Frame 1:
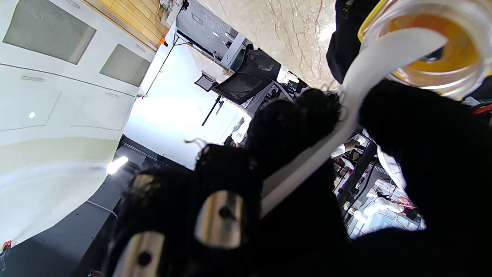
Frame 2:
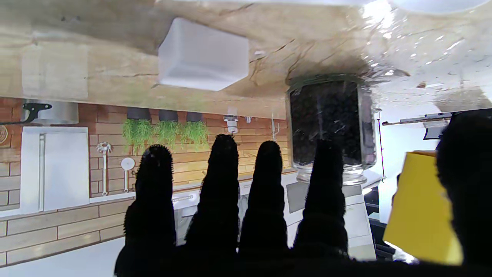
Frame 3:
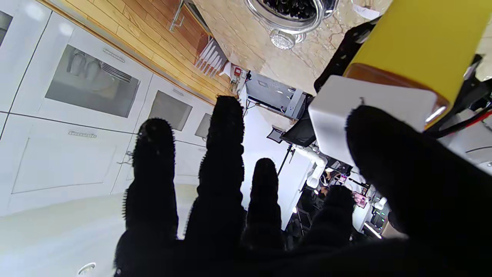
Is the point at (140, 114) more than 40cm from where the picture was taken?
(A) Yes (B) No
(A) Yes

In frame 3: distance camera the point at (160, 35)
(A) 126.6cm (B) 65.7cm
(B) 65.7cm

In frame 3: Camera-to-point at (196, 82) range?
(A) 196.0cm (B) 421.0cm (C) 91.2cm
(C) 91.2cm

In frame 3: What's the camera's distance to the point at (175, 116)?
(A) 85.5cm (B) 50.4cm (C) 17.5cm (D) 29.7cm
(A) 85.5cm

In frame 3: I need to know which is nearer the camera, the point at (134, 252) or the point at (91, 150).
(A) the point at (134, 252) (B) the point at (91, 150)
(A) the point at (134, 252)

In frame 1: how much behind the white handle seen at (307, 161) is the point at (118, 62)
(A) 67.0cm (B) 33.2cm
(A) 67.0cm

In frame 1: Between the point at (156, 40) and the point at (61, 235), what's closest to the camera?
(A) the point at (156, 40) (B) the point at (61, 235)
(A) the point at (156, 40)

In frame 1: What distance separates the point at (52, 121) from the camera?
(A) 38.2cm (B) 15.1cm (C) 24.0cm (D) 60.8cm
(D) 60.8cm

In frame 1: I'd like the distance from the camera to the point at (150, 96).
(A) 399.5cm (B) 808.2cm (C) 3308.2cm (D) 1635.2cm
(A) 399.5cm

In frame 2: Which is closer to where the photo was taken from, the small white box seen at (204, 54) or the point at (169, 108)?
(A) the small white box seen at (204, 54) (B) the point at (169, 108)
(A) the small white box seen at (204, 54)

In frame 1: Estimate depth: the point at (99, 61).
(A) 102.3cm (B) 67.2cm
(B) 67.2cm

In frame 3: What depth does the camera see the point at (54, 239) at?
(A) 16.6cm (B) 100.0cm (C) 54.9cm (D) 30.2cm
(C) 54.9cm

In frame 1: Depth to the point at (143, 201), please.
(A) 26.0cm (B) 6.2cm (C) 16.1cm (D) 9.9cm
(B) 6.2cm

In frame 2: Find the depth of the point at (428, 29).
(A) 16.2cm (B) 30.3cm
(A) 16.2cm

